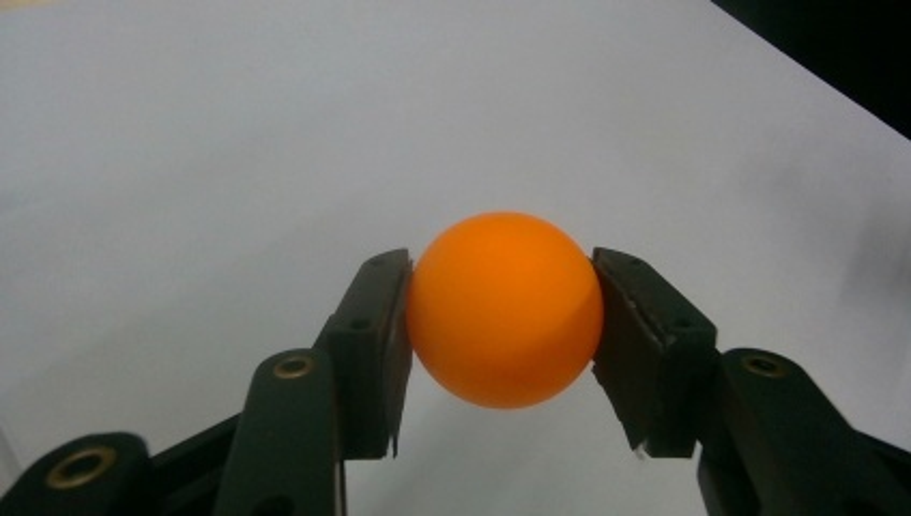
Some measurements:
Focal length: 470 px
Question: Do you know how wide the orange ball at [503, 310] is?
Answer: 3.6 centimetres

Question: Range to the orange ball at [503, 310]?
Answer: 7.5 centimetres

